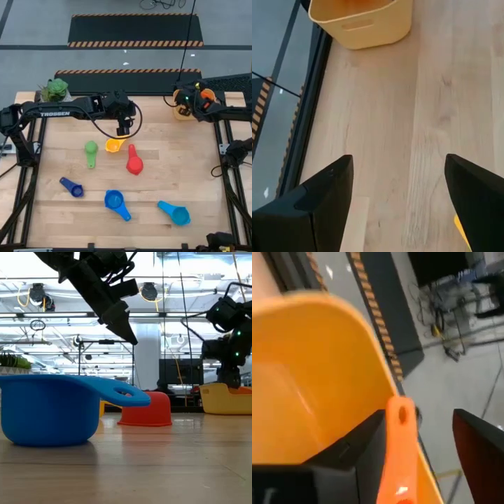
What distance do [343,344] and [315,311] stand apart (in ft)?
0.083

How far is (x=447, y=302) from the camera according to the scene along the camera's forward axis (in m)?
2.399

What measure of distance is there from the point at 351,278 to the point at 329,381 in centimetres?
140.7

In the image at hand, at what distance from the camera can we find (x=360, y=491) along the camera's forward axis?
0.062m

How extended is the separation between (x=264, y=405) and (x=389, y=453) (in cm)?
9.0

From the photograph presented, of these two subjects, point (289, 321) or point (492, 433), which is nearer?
point (492, 433)

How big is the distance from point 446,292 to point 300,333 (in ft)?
8.306

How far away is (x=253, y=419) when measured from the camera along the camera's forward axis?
0.488 ft

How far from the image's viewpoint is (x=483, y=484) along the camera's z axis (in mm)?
73

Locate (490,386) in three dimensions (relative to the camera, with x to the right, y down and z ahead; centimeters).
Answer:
(181.2, 14.0, 350.4)

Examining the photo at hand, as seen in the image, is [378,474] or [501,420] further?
[501,420]

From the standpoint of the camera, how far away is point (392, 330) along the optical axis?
1.674m

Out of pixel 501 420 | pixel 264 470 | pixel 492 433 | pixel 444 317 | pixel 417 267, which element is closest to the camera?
pixel 264 470

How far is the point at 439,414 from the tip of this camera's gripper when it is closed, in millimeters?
2152

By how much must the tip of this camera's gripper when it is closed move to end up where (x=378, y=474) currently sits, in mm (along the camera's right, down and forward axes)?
(-19, 17, -22)

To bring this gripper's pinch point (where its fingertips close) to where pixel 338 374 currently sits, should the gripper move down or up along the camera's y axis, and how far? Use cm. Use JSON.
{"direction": "up", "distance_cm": 2.1}

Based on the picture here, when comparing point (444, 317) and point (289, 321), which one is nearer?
point (289, 321)

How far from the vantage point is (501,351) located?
413.2 cm

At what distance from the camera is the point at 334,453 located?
0.064 metres

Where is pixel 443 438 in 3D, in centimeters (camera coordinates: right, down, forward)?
(64.4, 58.7, 217.2)

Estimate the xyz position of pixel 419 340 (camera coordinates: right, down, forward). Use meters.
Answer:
(0.361, -0.334, 1.964)

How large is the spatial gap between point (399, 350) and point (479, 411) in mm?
1940

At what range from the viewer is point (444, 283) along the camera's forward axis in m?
2.104

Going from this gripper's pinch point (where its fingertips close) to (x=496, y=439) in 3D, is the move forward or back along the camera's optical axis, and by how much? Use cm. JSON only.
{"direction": "back", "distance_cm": 3.8}

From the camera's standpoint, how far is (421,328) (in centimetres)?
203.3

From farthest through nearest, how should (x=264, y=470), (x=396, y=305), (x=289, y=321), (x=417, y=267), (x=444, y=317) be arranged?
(x=444, y=317), (x=417, y=267), (x=396, y=305), (x=289, y=321), (x=264, y=470)
